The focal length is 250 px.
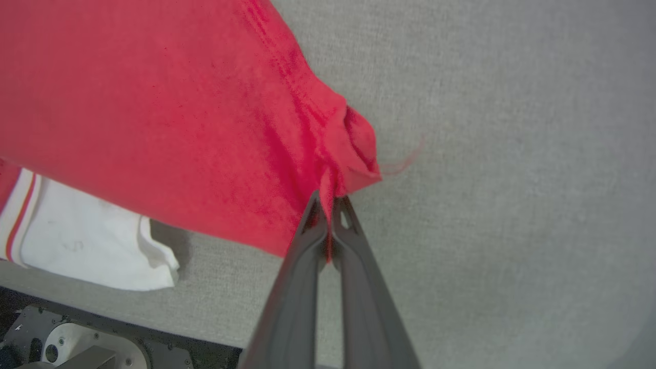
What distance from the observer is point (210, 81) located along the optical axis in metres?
0.151

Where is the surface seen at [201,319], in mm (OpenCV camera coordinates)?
(-76, 85, 150)

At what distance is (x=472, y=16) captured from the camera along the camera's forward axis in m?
0.152

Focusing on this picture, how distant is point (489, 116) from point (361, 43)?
0.291 feet

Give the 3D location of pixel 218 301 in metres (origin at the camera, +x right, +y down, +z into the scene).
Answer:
(-0.065, 0.074, 0.150)

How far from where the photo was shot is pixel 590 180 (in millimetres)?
144

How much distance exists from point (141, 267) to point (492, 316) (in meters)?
0.215

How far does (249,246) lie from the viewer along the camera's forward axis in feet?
0.497

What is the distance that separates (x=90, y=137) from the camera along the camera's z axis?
155mm

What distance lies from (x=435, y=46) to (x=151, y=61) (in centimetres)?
17.5

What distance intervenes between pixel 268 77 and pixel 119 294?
0.172 metres

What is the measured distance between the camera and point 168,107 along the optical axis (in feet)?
0.500

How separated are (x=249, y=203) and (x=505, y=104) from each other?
16.5cm

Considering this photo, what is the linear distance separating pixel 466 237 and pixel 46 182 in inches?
10.73

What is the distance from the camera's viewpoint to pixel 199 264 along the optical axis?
0.500 ft

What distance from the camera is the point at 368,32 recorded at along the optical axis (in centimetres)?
15.0

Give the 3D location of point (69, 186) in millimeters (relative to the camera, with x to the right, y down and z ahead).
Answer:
(-168, 4, 157)

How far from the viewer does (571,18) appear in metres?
0.154
